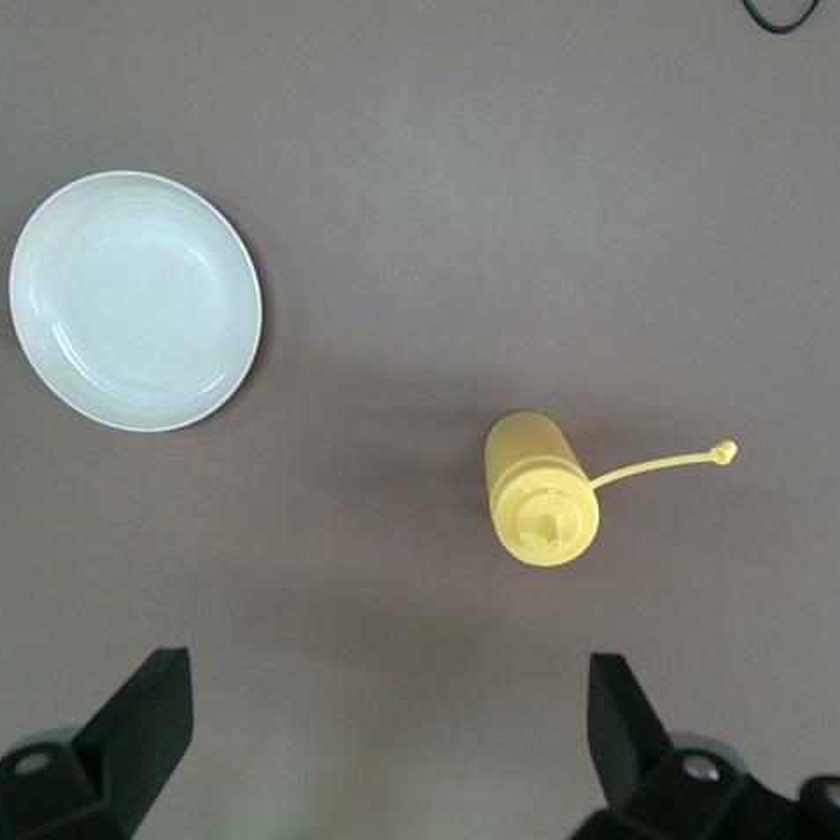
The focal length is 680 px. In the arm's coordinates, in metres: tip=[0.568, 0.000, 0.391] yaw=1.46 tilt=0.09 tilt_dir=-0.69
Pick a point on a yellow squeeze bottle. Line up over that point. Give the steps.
Yellow squeeze bottle: pixel (543, 494)
Going straight down, the gripper lands at: (444, 405)
Error right in the picture ≈ 0.061 m
Error up in the picture ≈ -0.024 m
Picture right, in the arm's axes = (cos(yaw), sin(yaw)) = (cos(1.46), sin(1.46)) = (0.111, 0.994)
Picture up, in the arm's axes = (-sin(yaw), cos(yaw)) = (-0.994, 0.111)
Move = error right × picture right + error up × picture up = 0.061 × (0.111, 0.994) + (-0.024) × (-0.994, 0.111) = (0.031, 0.058) m
New position = tip + move = (0.568, 0.000) + (0.031, 0.058) = (0.599, 0.058) m
Length of the move = √(0.031² + 0.058²) = 0.066 m
Lined up before the move (within 0.02 m)? 0.066 ≥ 0.02, so no
